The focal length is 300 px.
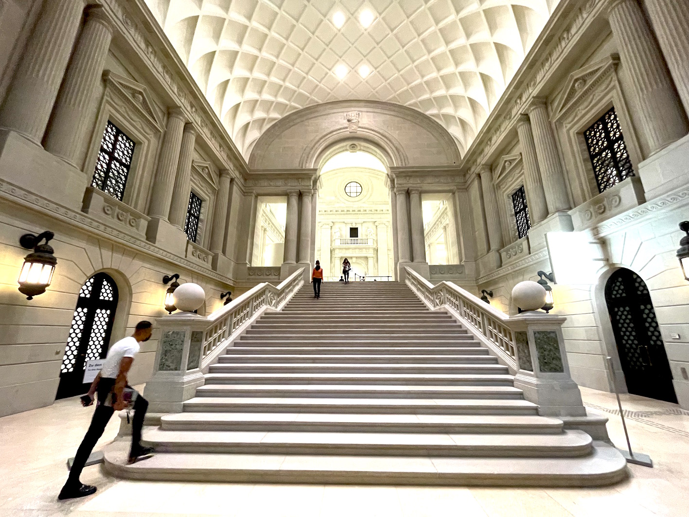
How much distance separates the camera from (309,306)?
9492 mm

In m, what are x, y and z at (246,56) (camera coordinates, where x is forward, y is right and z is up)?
(12.98, -4.27, 8.83)

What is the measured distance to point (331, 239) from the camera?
25.5 m

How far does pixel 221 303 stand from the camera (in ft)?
43.2

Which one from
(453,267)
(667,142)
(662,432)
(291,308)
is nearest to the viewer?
(662,432)

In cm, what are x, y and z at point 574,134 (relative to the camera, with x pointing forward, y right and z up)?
(880, 680, 368)

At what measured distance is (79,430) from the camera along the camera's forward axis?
4.35 meters

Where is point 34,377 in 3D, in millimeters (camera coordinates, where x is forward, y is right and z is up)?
(5309, -5551, -2132)

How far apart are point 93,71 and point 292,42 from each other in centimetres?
908

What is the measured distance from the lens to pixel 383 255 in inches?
993

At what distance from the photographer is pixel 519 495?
2648mm

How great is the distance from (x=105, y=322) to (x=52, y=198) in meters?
3.26

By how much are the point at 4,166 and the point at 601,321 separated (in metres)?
12.4

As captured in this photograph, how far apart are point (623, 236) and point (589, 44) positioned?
18.0ft

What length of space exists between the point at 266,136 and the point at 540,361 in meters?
16.6

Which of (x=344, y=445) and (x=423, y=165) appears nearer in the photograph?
(x=344, y=445)

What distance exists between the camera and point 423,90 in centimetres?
1545

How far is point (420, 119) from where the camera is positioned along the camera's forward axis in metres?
16.7

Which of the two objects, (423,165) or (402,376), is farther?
(423,165)

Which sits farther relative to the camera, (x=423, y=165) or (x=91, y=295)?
(x=423, y=165)

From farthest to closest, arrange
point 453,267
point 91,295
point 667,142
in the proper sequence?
point 453,267 > point 91,295 > point 667,142

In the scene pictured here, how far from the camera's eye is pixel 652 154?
19.8 feet

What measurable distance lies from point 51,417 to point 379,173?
24609 millimetres
